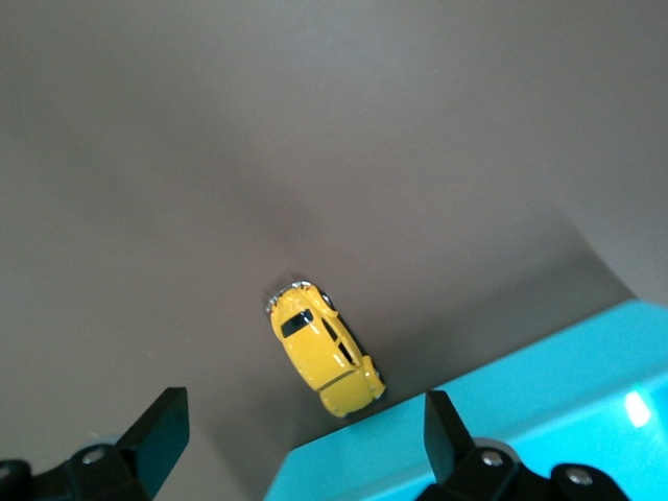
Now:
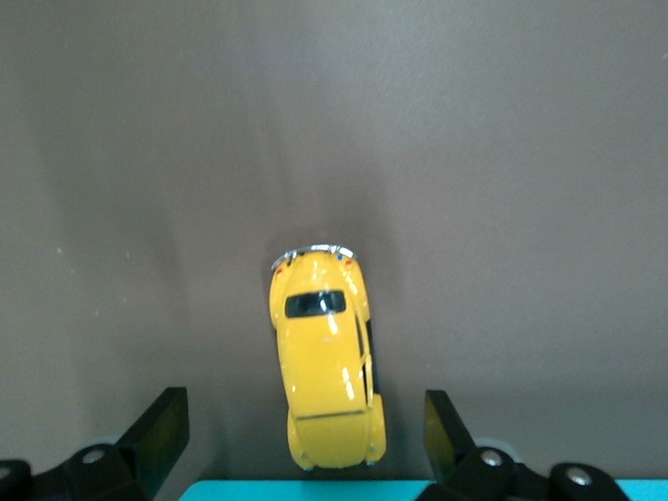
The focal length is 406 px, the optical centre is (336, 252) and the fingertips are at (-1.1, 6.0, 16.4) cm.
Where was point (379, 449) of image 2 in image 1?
[379, 387]
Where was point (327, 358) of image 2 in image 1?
[318, 350]
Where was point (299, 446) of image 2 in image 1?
[331, 405]
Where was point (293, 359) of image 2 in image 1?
[300, 359]
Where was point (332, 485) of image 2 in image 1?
[368, 420]
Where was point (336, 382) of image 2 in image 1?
[330, 361]
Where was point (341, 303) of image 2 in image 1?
[310, 316]
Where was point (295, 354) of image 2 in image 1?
[300, 355]
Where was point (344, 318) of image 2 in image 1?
[316, 323]
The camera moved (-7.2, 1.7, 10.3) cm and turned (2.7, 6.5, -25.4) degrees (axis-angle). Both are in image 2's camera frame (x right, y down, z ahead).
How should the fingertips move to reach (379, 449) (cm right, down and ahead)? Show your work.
In image 1: (379, 387)
Lens distortion: small
Without the rotation = (379, 387) rotated by (-2.7, -6.5, 25.4) degrees = (267, 404)
Shift in x = 267 - 379 = -112 px
Pixels from centre = 267 - 336 = -69 px
Depth = (focal length * move right - pixels from centre * move ahead) / shift = (406 * (-7.2) - (-69) * 10.3) / (-112) = (-2923.2 - (-710.7)) / (-112) = -2212.5 / (-112) = 19.8 cm
Right of the camera = (x - centre x) * depth / focal length = (379 - 336) * 19.8 / 406 = 2.1 cm
Down from the camera = (y - centre y) * depth / focal length = (449 - 252) * 19.8 / 406 = 9.6 cm
From the fingertips = (right, down, depth) - fingertips = (2.1, 9.6, 19.8) - (-1.1, 6.0, 16.4) = (3.2, 3.6, 3.4) cm
Between the fingers? no
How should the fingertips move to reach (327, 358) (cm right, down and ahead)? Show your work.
In image 1: (318, 350)
Lens distortion: small
Without the rotation = (318, 350) rotated by (-2.7, -6.5, 25.4) degrees = (226, 344)
Shift in x = 226 - 327 = -101 px
Pixels from centre = 226 - 336 = -110 px
Depth = (focal length * move right - pixels from centre * move ahead) / shift = (406 * (-7.2) - (-110) * 10.3) / (-101) = (-2923.2 - (-1133)) / (-101) = -1790.2 / (-101) = 17.7 cm
Right of the camera = (x - centre x) * depth / focal length = (327 - 336) * 17.7 / 406 = -0.4 cm
Down from the camera = (y - centre y) * depth / focal length = (358 - 252) * 17.7 / 406 = 4.6 cm
From the fingertips = (right, down, depth) - fingertips = (-0.4, 4.6, 17.7) - (-1.1, 6.0, 16.4) = (0.7, -1.4, 1.3) cm
Between the fingers? maybe
